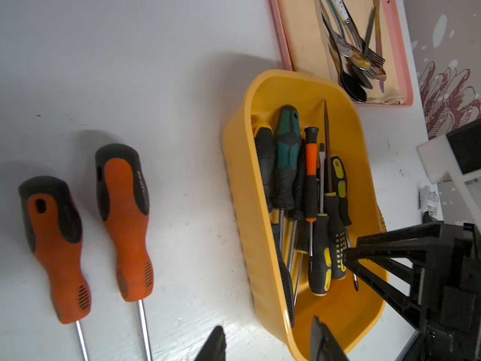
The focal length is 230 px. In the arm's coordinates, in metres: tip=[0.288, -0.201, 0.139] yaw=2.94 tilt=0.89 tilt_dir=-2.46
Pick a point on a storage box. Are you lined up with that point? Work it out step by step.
Storage box: at (347, 309)
Where the gripper would land if lowered vertically: (176, 290)
Gap right in the image ≈ 0.176 m
Gap up in the image ≈ -0.031 m
Image right, in the arm's axes = (cos(yaw), sin(yaw)) = (cos(2.94), sin(2.94)) = (-0.980, 0.200)
Image up, in the arm's axes = (-sin(yaw), cos(yaw)) = (-0.200, -0.980)
Move = gap right × image right + gap up × image up = 0.176 × (-0.980, 0.200) + (-0.031) × (-0.200, -0.980) = (-0.166, 0.066) m
New position = tip + move = (0.288, -0.201) + (-0.166, 0.066) = (0.122, -0.135) m
Length of the move = √((-0.166)² + 0.066²) = 0.179 m
Lined up (within 0.02 m)? 0.179 ≥ 0.02, so no
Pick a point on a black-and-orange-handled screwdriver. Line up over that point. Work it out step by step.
Black-and-orange-handled screwdriver: at (51, 217)
Where the gripper would land if lowered vertically: (176, 290)
Gap right in the image ≈ -0.079 m
Gap up in the image ≈ 0.049 m
Image right, in the arm's axes = (cos(yaw), sin(yaw)) = (cos(2.94), sin(2.94)) = (-0.980, 0.200)
Image up, in the arm's axes = (-sin(yaw), cos(yaw)) = (-0.200, -0.980)
Move = gap right × image right + gap up × image up = -0.079 × (-0.980, 0.200) + 0.049 × (-0.200, -0.980) = (0.068, -0.064) m
New position = tip + move = (0.288, -0.201) + (0.068, -0.064) = (0.356, -0.265) m
Length of the move = √(0.068² + (-0.064)²) = 0.093 m
Already lined up (within 0.02 m)? 0.093 ≥ 0.02, so no
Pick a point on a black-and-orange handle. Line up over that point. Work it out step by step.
Black-and-orange handle: at (122, 194)
Where the gripper would land if lowered vertically: (176, 290)
Gap right in the image ≈ -0.047 m
Gap up in the image ≈ 0.065 m
Image right, in the arm's axes = (cos(yaw), sin(yaw)) = (cos(2.94), sin(2.94)) = (-0.980, 0.200)
Image up, in the arm's axes = (-sin(yaw), cos(yaw)) = (-0.200, -0.980)
Move = gap right × image right + gap up × image up = -0.047 × (-0.980, 0.200) + 0.065 × (-0.200, -0.980) = (0.033, -0.073) m
New position = tip + move = (0.288, -0.201) + (0.033, -0.073) = (0.321, -0.274) m
Length of the move = √(0.033² + (-0.073)²) = 0.080 m
Already lined up (within 0.02 m)? 0.080 ≥ 0.02, so no
